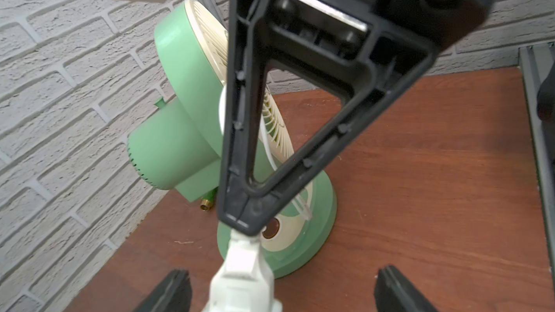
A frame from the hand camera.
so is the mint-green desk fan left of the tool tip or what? yes
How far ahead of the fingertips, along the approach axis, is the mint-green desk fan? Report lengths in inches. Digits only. 8.0
